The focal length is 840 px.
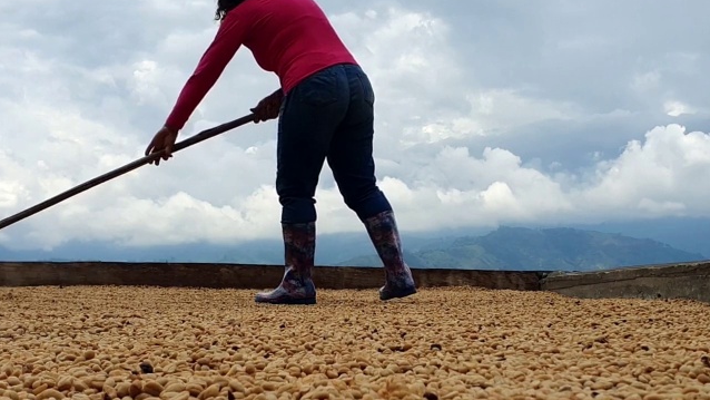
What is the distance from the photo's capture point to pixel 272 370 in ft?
8.17

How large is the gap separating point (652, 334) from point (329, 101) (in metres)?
2.37

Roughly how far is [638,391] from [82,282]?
7.20m

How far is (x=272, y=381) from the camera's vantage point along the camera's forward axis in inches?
90.5

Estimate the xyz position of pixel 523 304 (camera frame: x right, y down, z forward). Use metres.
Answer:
(1.13, 0.70, 5.54)

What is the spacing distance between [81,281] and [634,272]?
526cm

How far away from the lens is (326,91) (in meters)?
4.93

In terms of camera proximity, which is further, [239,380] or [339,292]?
[339,292]

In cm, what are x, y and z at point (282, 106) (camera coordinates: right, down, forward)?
(-43, -56, 511)

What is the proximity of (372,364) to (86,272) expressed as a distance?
6425 mm

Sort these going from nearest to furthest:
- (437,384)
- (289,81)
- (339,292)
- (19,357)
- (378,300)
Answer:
(437,384), (19,357), (289,81), (378,300), (339,292)

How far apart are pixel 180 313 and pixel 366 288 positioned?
3831mm

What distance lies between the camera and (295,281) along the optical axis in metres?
5.35

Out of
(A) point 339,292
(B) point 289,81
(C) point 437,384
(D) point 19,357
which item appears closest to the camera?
(C) point 437,384

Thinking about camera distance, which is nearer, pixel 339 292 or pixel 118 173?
pixel 118 173

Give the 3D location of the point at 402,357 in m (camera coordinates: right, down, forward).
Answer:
(0.16, 0.53, 2.81)

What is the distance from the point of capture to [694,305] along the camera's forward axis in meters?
5.01

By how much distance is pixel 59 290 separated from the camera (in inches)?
289

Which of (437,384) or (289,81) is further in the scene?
(289,81)

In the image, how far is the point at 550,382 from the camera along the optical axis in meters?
2.23

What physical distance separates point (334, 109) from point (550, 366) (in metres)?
2.72

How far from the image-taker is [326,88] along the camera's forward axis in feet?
16.2

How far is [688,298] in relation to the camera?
5.58 meters
